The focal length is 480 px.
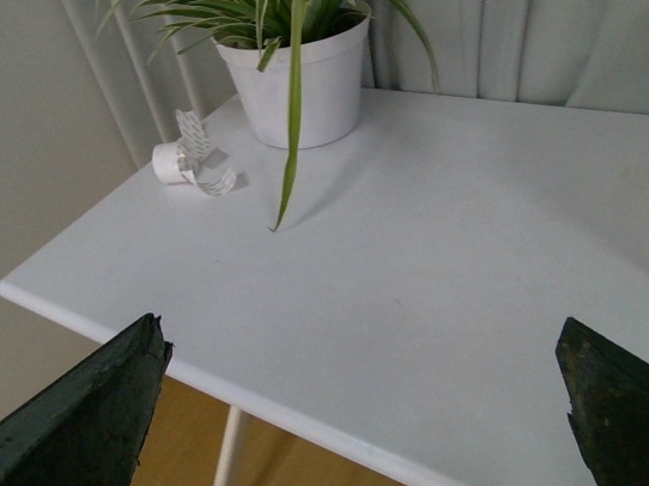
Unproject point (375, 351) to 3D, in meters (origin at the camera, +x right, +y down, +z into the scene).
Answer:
(0.038, 0.082, 0.364)

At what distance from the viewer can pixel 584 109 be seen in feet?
1.935

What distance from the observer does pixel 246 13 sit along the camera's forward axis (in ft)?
1.538

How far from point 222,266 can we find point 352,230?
0.131 m

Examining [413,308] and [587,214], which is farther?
[587,214]

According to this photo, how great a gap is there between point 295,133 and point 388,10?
0.934 ft

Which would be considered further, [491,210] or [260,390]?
[491,210]

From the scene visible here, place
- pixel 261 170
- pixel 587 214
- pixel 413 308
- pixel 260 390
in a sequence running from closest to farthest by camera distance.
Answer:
pixel 260 390 → pixel 413 308 → pixel 587 214 → pixel 261 170

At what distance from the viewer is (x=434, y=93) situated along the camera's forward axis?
66.9 cm

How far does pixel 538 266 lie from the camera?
40.9 cm

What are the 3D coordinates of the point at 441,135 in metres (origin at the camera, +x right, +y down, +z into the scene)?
(0.142, -0.130, 0.585)

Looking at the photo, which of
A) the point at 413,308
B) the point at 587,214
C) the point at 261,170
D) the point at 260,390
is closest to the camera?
the point at 260,390

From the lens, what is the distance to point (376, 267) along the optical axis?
0.432m

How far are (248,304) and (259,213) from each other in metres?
0.127

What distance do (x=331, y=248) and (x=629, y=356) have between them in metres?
0.373

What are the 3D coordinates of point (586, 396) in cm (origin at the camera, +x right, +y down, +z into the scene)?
(4.9, 2.9, 9.0)

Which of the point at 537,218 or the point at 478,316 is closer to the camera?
the point at 478,316

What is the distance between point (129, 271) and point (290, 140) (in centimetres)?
20.5

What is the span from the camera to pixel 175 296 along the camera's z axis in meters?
0.435

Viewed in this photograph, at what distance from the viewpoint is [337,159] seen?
1.875ft

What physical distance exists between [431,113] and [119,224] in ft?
1.354

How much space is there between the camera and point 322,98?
549 mm

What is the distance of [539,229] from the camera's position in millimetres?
444
